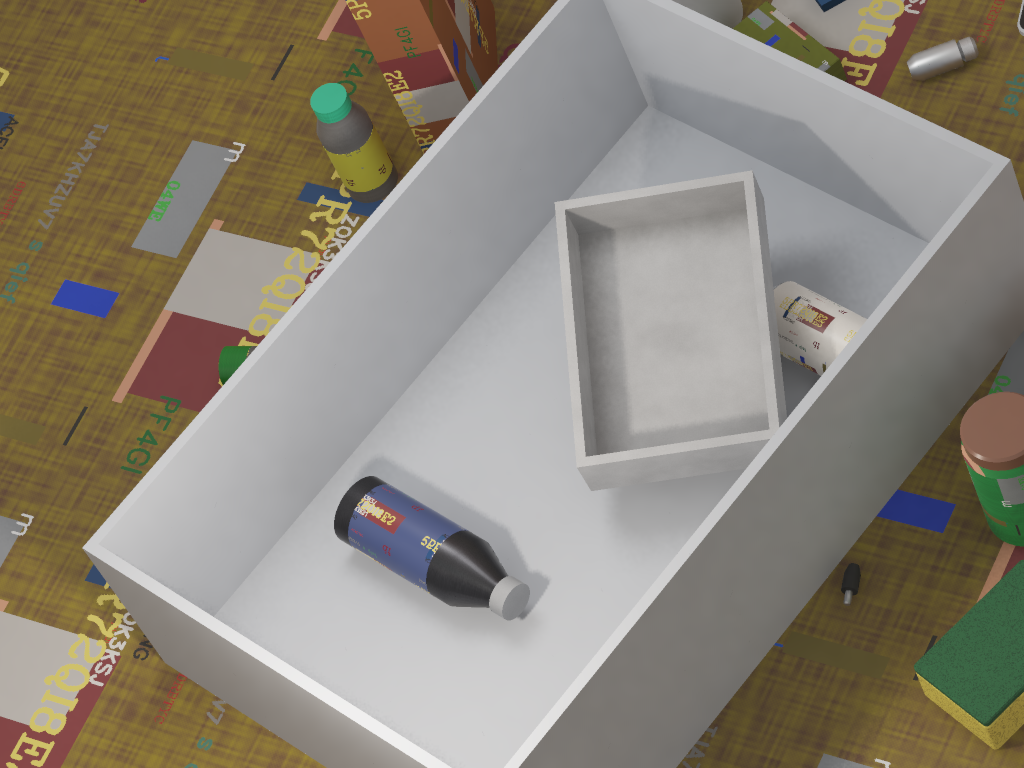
Checking: how far is point (x=564, y=294) from my camera right now? Roughly is fine.
Answer:
About 10 feet
i need the depth for point (x=166, y=415)
Roughly is fine.
Answer:
About 10 feet
Tell me how far into the scene the plug at (x=942, y=58) sits, measured from the camera. Roughly is fine.
Answer:
About 10 feet
Has point (x=627, y=322) got more than 7 feet of space between it and the camera?
Answer:
Yep
What is the depth value of the bin at (x=670, y=330)? Roughly is fine.
Answer:
About 10 feet
Camera-to-bottle at (x=353, y=144) range? Roughly is fine.
Answer:
About 10 feet
Need depth of point (x=991, y=331) from the camera. Roughly is fine.
Answer:
About 10 feet
Depth of point (x=964, y=3) from the viewer? Roughly is fine.
Answer:
About 10 feet
